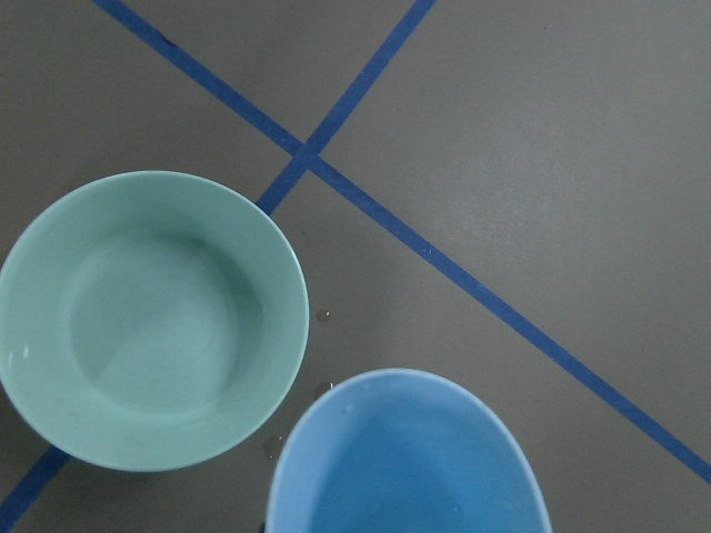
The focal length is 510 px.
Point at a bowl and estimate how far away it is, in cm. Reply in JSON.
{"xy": [153, 305], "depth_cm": 24.1}
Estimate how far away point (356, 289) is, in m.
0.274
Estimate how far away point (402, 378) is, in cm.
14.8
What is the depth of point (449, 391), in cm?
15.1
